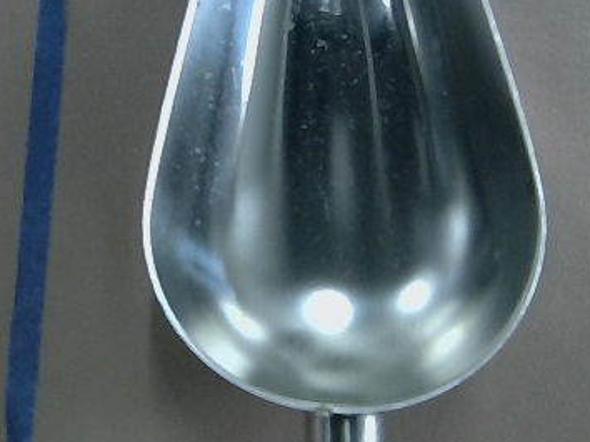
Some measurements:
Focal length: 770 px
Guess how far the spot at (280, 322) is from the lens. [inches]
It's roughly 8.6 inches from the lens.

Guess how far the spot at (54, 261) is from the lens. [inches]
It's roughly 9.3 inches from the lens.

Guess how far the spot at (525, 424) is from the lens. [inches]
It's roughly 9.1 inches from the lens.

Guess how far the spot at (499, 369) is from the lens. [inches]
It's roughly 9.1 inches from the lens.

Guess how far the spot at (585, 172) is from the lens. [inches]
It's roughly 9.2 inches from the lens.

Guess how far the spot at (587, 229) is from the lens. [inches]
It's roughly 9.1 inches from the lens.

